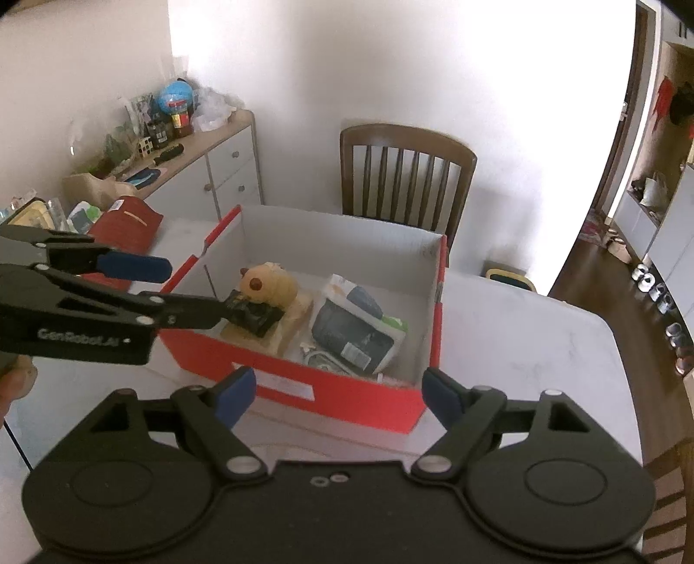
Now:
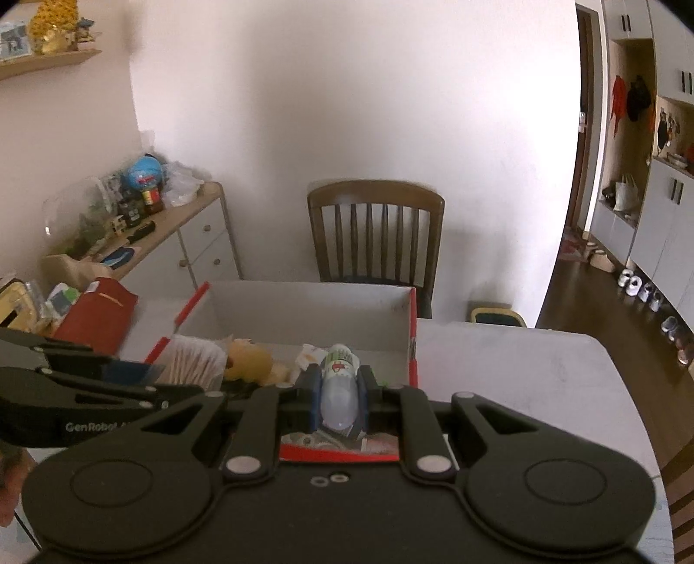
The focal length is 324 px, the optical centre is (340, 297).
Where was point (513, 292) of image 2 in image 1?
[530, 259]
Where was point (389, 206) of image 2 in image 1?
[421, 155]
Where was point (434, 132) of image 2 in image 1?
[476, 90]
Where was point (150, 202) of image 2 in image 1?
[179, 125]
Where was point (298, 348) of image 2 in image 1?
[325, 279]
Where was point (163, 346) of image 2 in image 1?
[191, 265]
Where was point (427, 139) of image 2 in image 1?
[468, 95]
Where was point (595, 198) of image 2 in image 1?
[623, 188]
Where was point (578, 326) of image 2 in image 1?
[587, 308]
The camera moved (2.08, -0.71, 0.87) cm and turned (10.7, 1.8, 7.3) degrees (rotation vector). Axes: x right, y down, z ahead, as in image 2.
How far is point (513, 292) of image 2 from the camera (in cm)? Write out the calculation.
Match in image 1: (530, 259)
Lens distortion: too large to triangulate
Estimated depth ≈ 117.7 cm
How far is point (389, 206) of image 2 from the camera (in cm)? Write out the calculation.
Match in image 1: (421, 155)
Lens distortion: too large to triangulate
Estimated depth ≈ 104.5 cm
